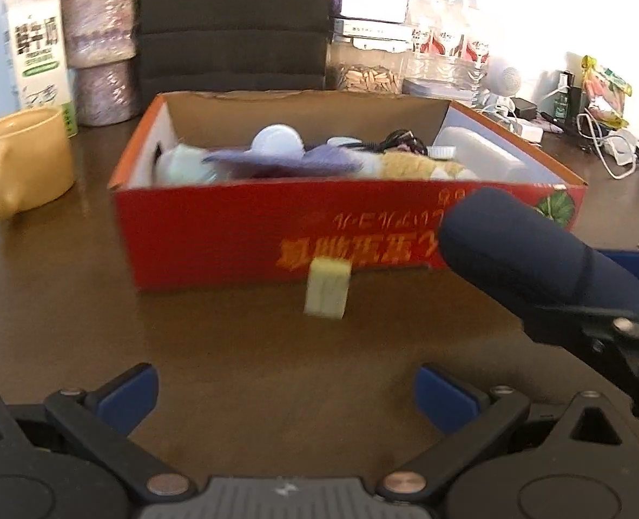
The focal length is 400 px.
measured distance the yellow mug @ (x=20, y=167) to the navy case @ (x=533, y=255): 37.6 cm
measured distance the flower vase @ (x=101, y=47) to the small pale yellow block @ (x=328, y=288): 46.9 cm
measured distance the brown table @ (x=20, y=339) to the milk carton @ (x=38, y=47): 40.7 cm
measured distance the surface at (x=122, y=209) to the surface at (x=43, y=184): 19.0 cm
